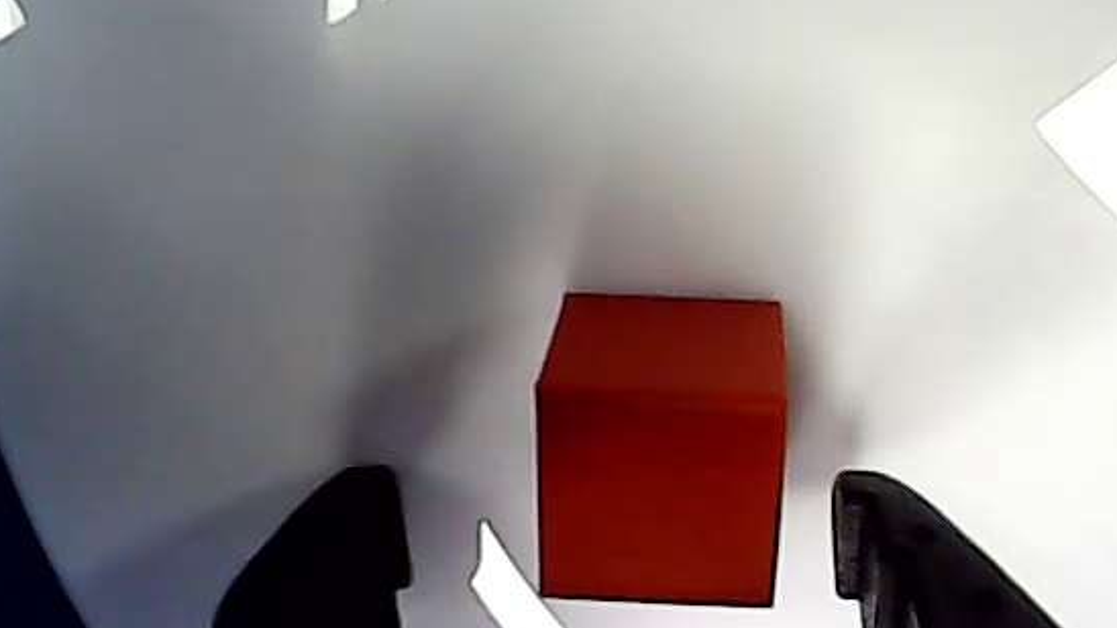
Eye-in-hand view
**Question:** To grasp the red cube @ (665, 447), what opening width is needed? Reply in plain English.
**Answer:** 20 mm

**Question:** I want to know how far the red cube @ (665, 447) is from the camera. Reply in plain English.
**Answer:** I'd estimate 89 mm.

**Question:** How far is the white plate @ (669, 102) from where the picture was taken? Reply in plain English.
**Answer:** 97 mm, roughly.

